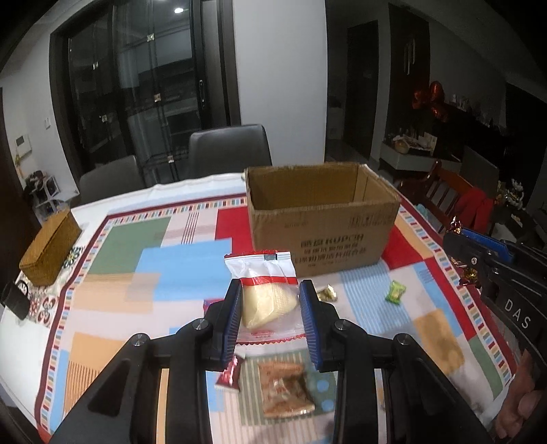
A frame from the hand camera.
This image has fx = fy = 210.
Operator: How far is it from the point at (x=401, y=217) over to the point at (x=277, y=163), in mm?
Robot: 1151 mm
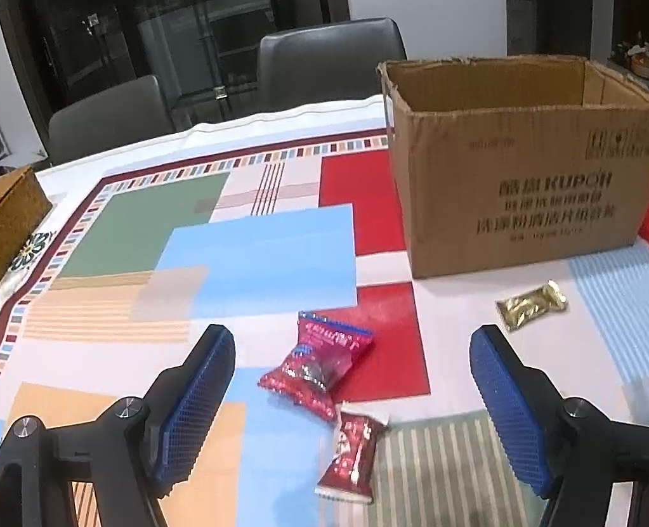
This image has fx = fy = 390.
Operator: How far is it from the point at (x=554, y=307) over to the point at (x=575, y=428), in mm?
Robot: 251 mm
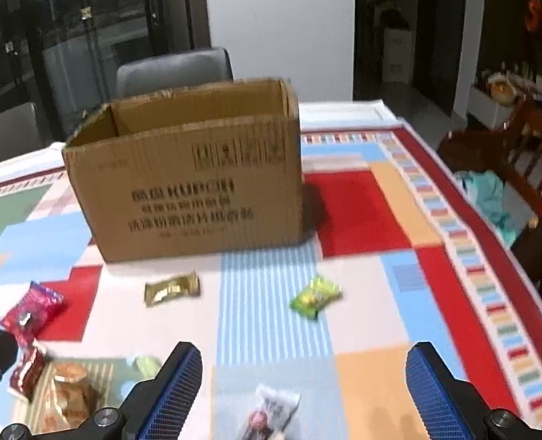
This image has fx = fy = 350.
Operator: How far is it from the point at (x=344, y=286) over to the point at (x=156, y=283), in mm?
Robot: 194 mm
